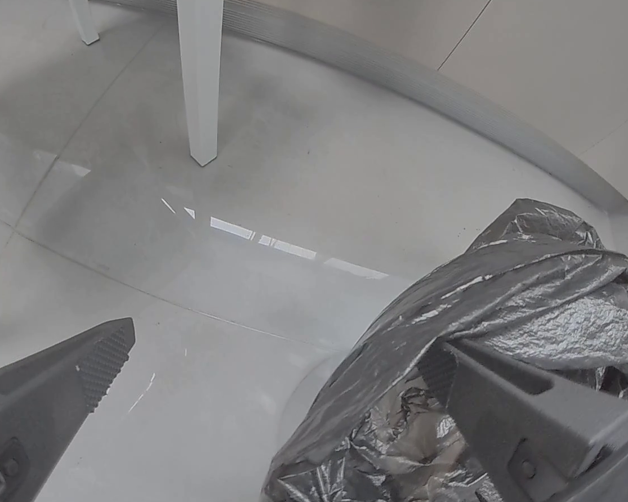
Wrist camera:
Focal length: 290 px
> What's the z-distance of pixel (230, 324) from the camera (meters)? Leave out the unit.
0.310
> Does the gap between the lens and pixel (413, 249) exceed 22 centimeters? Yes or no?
Yes.
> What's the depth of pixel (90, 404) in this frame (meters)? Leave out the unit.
0.068
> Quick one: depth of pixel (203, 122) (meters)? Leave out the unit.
0.263
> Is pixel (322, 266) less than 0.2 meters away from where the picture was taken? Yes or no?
No.
